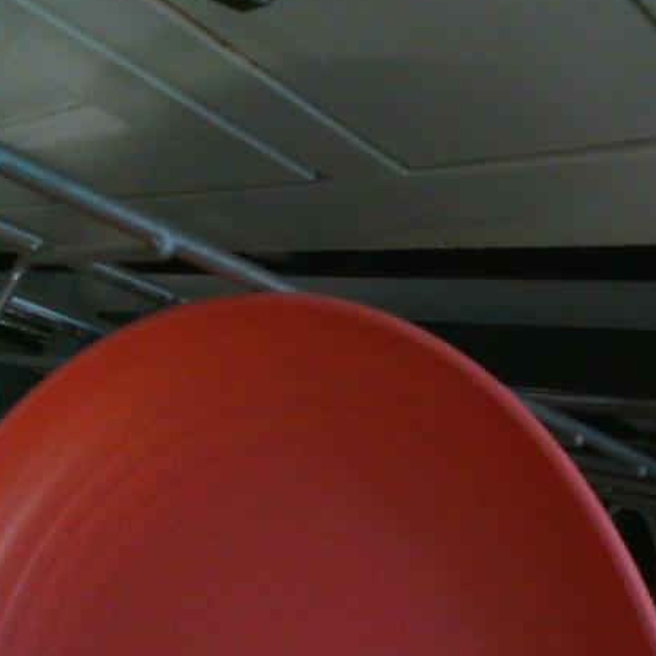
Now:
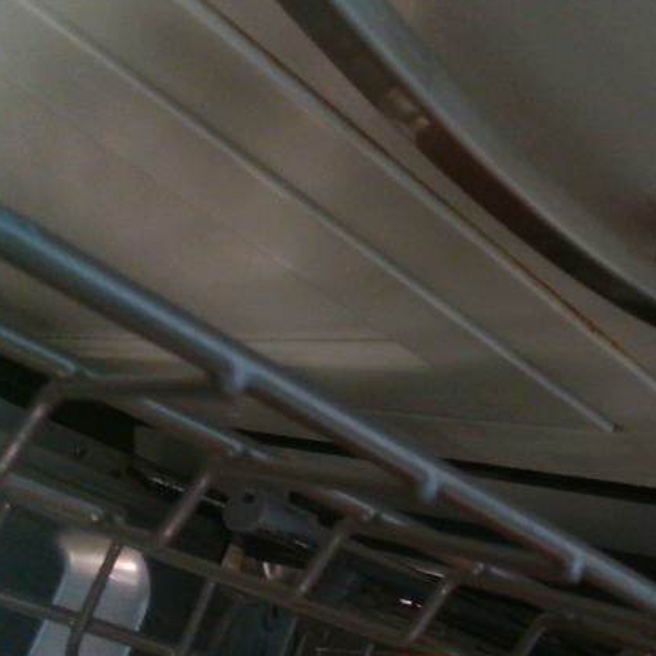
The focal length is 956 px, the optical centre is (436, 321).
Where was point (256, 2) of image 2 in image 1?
out of view
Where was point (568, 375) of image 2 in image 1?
[243, 113]
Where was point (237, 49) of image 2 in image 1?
out of view
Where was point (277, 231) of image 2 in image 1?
out of view
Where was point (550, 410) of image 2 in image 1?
[256, 164]
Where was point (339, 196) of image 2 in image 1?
out of view
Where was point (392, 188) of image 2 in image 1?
out of view
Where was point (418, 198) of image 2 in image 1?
out of view
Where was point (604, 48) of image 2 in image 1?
out of view
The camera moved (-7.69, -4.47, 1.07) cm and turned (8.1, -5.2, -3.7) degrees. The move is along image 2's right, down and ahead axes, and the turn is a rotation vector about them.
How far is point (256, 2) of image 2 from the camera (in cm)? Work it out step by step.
Same point in image 1: out of view, so can't triangulate
Estimated depth ≈ 19.8 cm
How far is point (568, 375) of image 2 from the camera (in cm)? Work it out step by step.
Same point in image 1: (243, 113)
Lens distortion: small
With the camera's turn undone = (243, 113) rotated by (-8.1, 5.2, 3.7) degrees = (344, 244)
Disparity in x = 344 - 568 = -224 px
Pixels from centre = 344 - 436 = -92 px
Depth = (focal length * move right - pixels from centre * move ahead) / disparity = (956 * (-7.69) - (-92) * 1.07) / (-224) = (-7351.64 - (-98.44)) / (-224) = -7253.2 / (-224) = 32.4 cm
